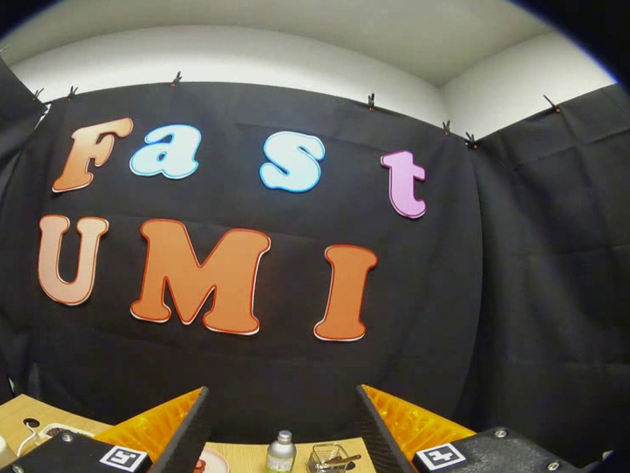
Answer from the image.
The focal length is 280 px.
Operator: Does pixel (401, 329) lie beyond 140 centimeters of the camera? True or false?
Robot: false
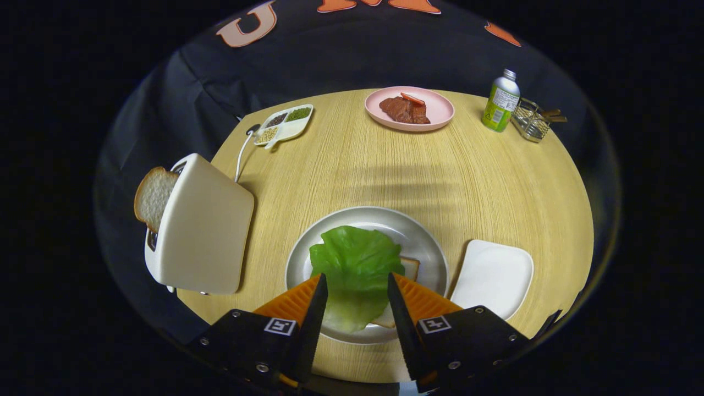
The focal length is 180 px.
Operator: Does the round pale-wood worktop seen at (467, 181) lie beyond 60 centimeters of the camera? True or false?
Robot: false
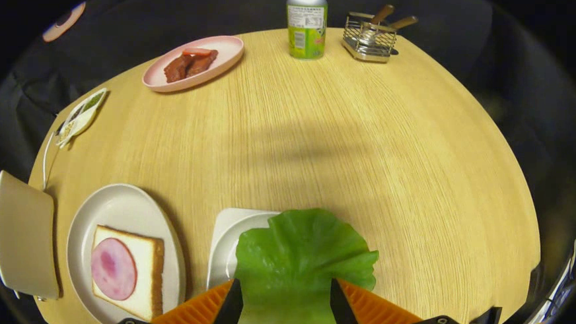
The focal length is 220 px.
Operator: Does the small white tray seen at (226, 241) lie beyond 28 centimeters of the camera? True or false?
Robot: false
